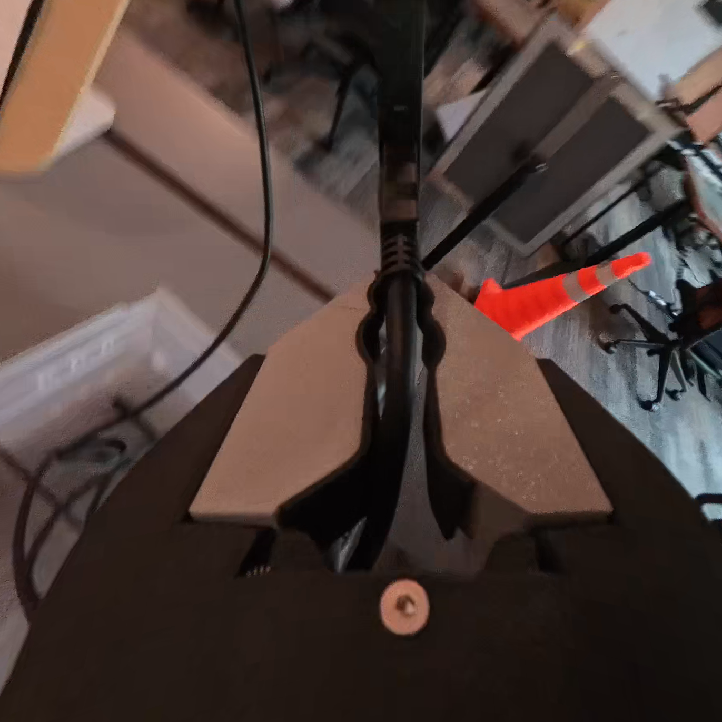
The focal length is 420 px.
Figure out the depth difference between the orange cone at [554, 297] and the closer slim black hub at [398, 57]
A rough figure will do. Approx. 147cm.
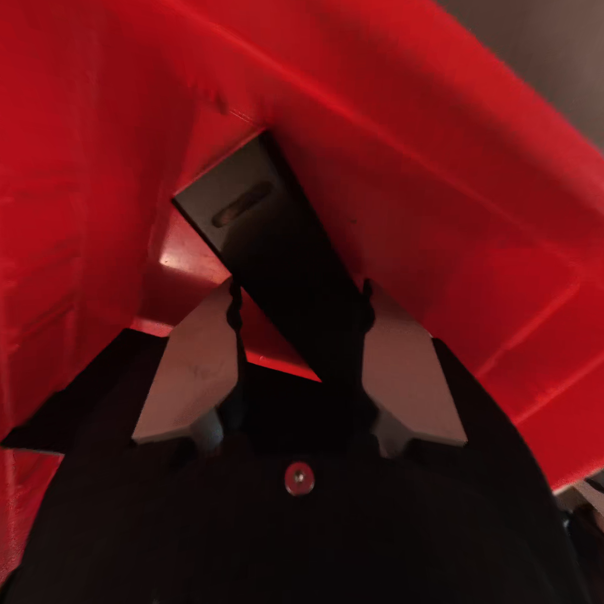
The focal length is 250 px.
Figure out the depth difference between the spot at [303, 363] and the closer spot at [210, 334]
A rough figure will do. Approx. 9cm.
